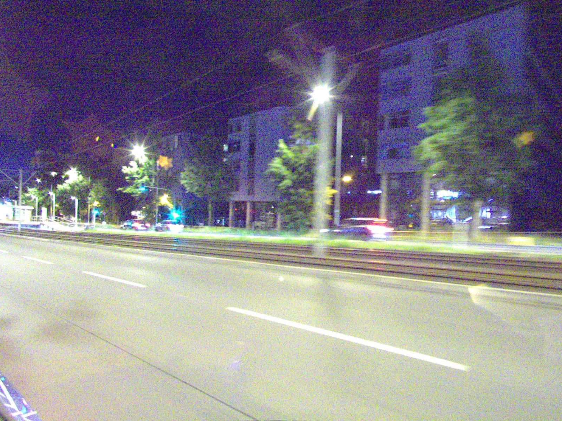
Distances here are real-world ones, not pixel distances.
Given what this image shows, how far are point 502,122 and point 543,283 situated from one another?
16.9m

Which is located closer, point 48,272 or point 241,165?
point 48,272

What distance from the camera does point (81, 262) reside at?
11192mm

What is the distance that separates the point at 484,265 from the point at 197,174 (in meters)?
36.8

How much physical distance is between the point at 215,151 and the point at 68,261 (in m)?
35.1

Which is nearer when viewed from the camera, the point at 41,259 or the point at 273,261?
the point at 273,261

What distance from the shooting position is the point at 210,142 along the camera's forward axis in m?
44.5

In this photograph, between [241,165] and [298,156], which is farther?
[241,165]

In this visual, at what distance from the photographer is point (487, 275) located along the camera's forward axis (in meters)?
8.09

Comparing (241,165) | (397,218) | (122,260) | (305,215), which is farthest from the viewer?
(241,165)

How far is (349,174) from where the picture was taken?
65.0 metres

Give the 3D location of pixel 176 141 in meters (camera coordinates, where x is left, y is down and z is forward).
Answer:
(22.43, -14.37, 75.33)

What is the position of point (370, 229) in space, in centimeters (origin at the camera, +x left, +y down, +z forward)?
(-534, 109, 2102)

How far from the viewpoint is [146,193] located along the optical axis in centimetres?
5225

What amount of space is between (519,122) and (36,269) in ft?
81.5

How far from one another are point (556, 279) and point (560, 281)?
68 mm

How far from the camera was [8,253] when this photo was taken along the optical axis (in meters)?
14.8

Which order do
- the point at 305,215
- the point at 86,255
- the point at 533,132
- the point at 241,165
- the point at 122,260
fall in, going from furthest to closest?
the point at 241,165 → the point at 305,215 → the point at 533,132 → the point at 86,255 → the point at 122,260

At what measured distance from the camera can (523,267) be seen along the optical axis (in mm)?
9314

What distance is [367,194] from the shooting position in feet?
198

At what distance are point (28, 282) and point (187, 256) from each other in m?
4.45

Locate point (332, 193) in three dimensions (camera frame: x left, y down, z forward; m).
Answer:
(-4.61, -1.48, 31.56)

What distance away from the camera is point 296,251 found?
14205mm
